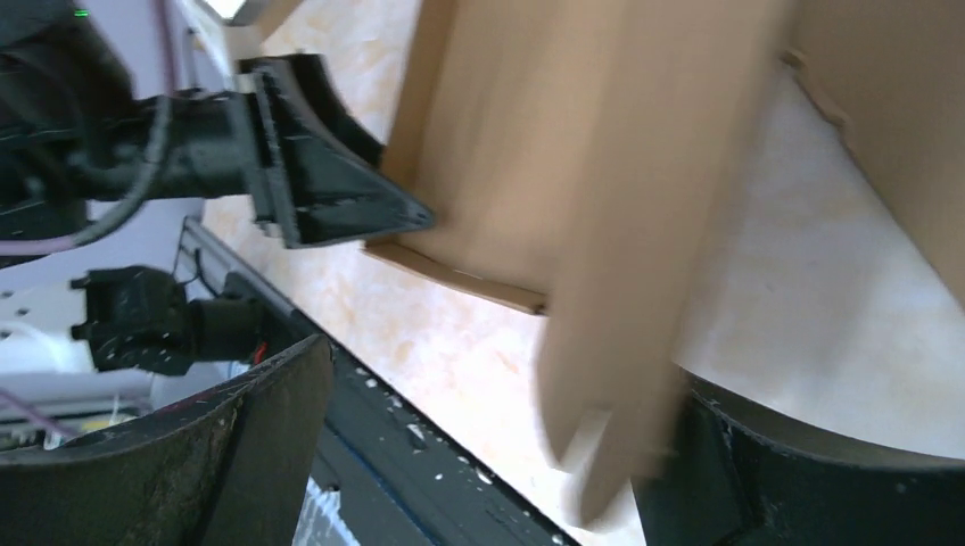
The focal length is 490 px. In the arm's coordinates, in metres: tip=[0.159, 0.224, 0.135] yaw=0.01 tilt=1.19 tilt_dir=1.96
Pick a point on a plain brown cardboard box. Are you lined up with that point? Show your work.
Plain brown cardboard box: at (879, 48)
Spot straight below the gripper: (644, 351)
Offset right in the image: about 0.104 m
Offset up in the image: about 0.112 m
Image right, in the arm's axes = (cos(yaw), sin(yaw)) = (cos(0.01), sin(0.01)) = (1.000, 0.010)
Image up, in the arm's axes = (-sin(yaw), cos(yaw)) = (-0.010, 1.000)
Move = offset right * image right + offset up * image up = 0.104 * (1.000, 0.010) + 0.112 * (-0.010, 1.000) = (0.103, 0.113) m
Target = tip + move = (0.159, 0.224) + (0.103, 0.113) = (0.262, 0.337) m
Length of the move = sqrt(0.103^2 + 0.113^2) = 0.153 m
Lined up (within 0.02 m)? 0.153 >= 0.02, so no
